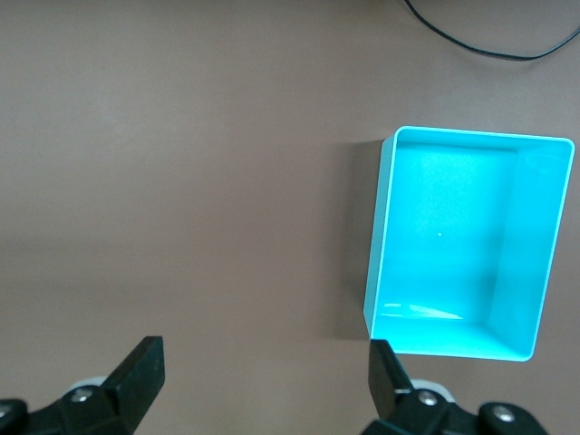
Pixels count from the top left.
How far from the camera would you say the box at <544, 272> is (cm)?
49.6 cm

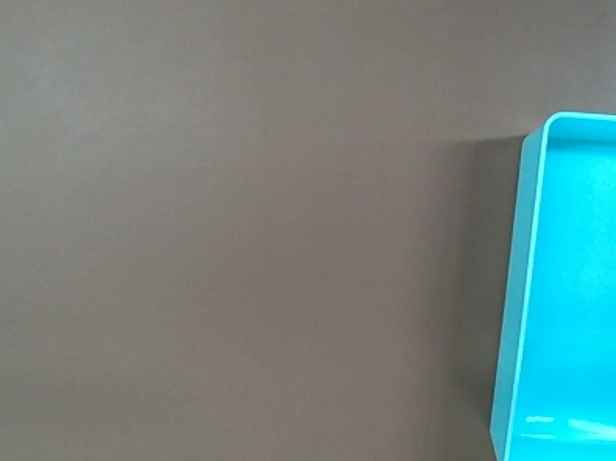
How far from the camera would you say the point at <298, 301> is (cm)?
57.8 cm

